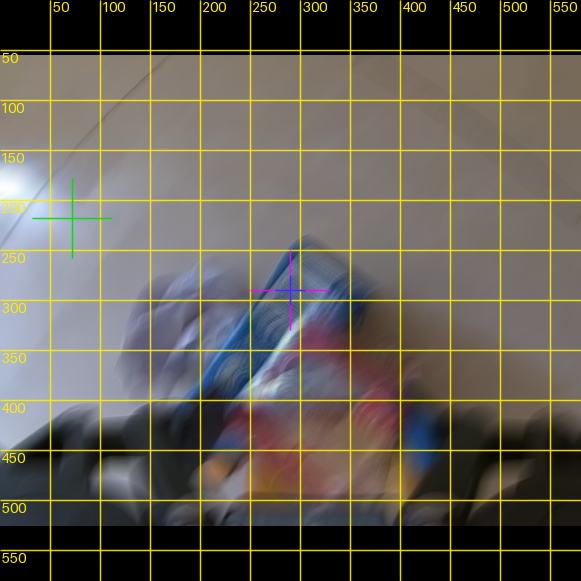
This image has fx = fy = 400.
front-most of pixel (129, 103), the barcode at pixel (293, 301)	the barcode at pixel (293, 301)
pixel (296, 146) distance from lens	27.2 cm
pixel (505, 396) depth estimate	20.0 cm
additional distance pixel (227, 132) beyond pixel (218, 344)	7.6 cm
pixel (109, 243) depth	29.7 cm
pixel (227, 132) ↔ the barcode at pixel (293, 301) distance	16.7 cm
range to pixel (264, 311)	19.1 cm
